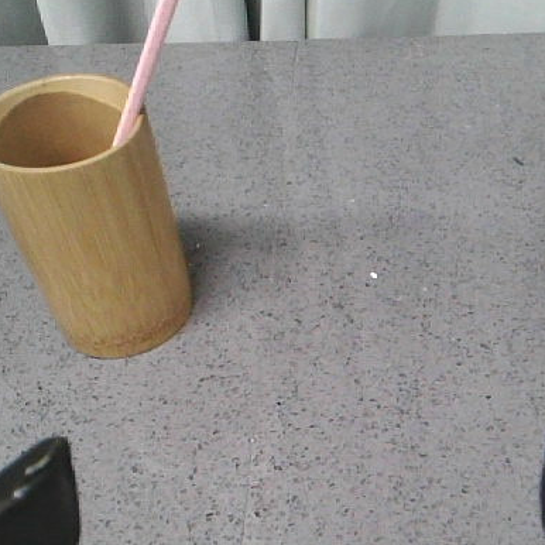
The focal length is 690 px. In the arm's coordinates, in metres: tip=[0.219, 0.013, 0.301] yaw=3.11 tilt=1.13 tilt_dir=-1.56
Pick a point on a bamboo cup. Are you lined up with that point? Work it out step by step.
Bamboo cup: pixel (91, 218)
Going straight down, the gripper lands: below the picture
Gap right in the picture ≈ -0.107 m
Gap up in the picture ≈ 0.182 m
Picture right, in the arm's axes = (cos(yaw), sin(yaw)) = (cos(3.11), sin(3.11)) = (-1.000, 0.032)
Picture up, in the arm's axes = (-sin(yaw), cos(yaw)) = (-0.032, -1.000)
Move = gap right × picture right + gap up × picture up = -0.107 × (-1.000, 0.032) + 0.182 × (-0.032, -1.000) = (0.101, -0.185) m
New position = tip + move = (0.219, 0.013) + (0.101, -0.185) = (0.320, -0.172) m
Distance to move = √(0.101² + (-0.185)²) = 0.211 m
Lined up (within 0.02 m)? 0.211 ≥ 0.02, so no
